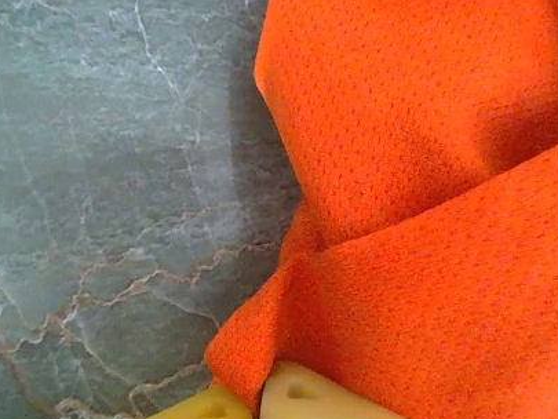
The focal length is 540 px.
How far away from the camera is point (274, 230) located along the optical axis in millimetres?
99

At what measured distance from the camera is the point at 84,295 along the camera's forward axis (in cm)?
9.0

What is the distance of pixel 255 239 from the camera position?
3.88 inches

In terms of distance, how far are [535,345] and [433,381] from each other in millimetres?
15

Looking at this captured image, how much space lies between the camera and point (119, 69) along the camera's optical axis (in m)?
0.091

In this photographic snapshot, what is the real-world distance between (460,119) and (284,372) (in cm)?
5.1

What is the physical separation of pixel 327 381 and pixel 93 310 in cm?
4.1

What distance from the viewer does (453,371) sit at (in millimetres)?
81

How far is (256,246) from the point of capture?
0.099 meters

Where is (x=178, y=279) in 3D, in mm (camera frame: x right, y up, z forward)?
(-18, -12, 95)

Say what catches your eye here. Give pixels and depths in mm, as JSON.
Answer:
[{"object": "orange t-shirt", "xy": [477, 141], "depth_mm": 91}]

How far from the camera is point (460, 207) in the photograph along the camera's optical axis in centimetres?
8.0

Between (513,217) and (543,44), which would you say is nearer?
(513,217)

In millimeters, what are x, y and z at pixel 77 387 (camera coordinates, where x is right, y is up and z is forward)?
(-34, -30, 90)

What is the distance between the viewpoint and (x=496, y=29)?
98 mm

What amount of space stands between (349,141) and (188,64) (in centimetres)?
3.2
